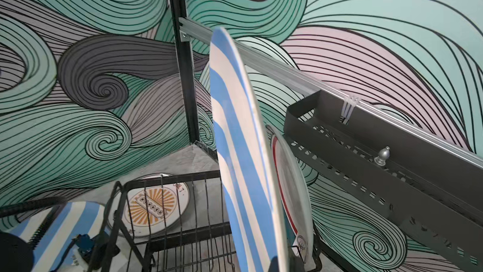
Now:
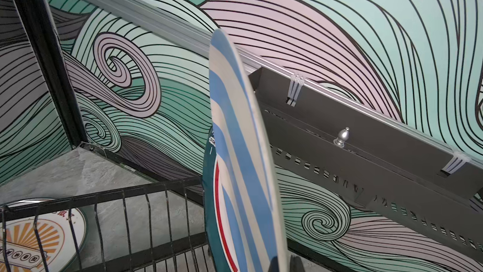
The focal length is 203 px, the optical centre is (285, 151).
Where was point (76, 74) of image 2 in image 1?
[200, 94]
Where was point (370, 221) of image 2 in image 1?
[430, 258]
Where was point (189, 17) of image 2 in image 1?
[272, 53]
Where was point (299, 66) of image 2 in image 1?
[357, 90]
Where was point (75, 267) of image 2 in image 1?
[178, 225]
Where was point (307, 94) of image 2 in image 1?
[358, 114]
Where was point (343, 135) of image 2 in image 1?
[384, 154]
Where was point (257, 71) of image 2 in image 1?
[316, 93]
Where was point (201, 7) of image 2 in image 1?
[280, 45]
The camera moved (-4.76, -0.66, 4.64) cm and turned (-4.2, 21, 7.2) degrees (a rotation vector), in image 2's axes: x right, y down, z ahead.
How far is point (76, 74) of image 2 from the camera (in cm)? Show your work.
Match in image 1: (200, 94)
Lens distortion: small, but non-square pixels can throw off triangulation
Estimated depth ≈ 48.9 cm
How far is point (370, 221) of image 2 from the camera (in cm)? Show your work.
Match in image 1: (430, 258)
Lens distortion: small, but non-square pixels can throw off triangulation
Estimated depth ≈ 48.3 cm
